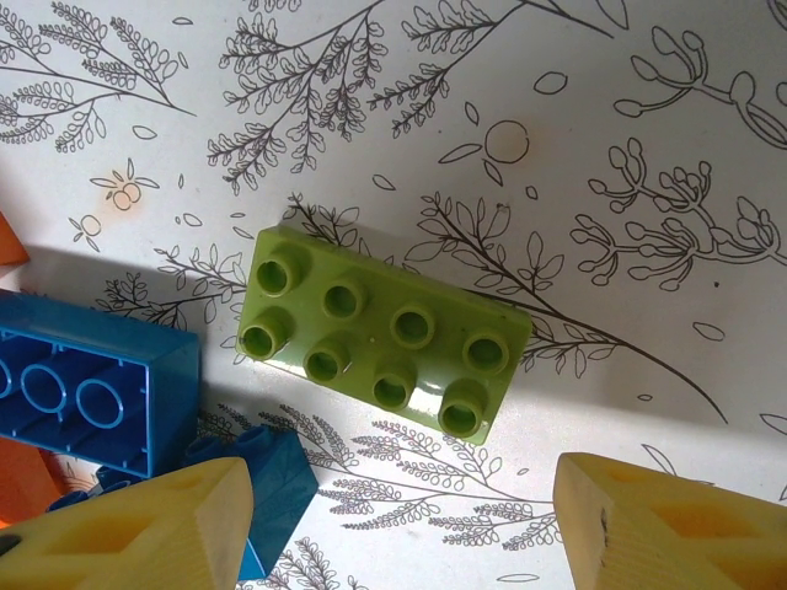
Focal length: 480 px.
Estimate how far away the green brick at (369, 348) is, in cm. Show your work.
Real size ≈ 3.2 cm
Opposite edges: (351, 396), (400, 270)
Apparent size = sqrt((400 - 351)^2 + (396 - 270)^2) = 135 px
Depth = focal length * real size / apparent size = 480 * 3.2 / 135 = 11.4 cm
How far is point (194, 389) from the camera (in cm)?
12.7
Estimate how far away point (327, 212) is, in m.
0.112
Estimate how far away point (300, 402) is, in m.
0.127
